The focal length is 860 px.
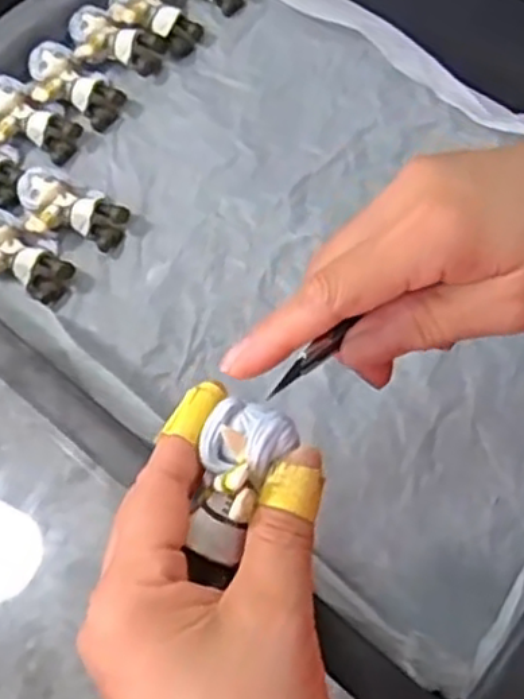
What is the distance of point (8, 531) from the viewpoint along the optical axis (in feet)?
1.40

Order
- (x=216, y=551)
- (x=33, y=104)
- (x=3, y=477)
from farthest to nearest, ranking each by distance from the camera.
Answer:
(x=33, y=104), (x=3, y=477), (x=216, y=551)

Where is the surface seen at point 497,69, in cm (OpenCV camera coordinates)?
(13.1, -15.5, 45.9)

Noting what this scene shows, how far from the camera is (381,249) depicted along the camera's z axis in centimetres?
26.0

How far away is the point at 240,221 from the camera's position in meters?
0.47

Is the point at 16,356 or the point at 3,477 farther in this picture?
the point at 3,477

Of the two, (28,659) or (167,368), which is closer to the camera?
(28,659)

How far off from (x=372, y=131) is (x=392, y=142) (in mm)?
13

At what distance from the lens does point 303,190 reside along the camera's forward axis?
47.6cm

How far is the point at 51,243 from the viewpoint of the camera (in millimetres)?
483

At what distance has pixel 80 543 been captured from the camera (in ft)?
1.37

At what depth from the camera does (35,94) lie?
51.6 centimetres

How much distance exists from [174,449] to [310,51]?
13.50 inches

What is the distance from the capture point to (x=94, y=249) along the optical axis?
482 mm

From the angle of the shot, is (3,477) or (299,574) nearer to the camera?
(299,574)

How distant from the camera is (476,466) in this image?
399 mm

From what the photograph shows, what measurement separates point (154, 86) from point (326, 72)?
10.7 cm

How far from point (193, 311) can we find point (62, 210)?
0.10 metres

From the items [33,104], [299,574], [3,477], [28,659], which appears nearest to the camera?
[299,574]

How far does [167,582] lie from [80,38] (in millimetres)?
398

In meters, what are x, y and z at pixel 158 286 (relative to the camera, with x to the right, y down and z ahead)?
(-0.055, -0.034, 0.461)

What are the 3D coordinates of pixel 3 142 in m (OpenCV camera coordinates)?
(-0.151, -0.123, 0.510)

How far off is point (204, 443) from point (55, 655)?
0.18 m
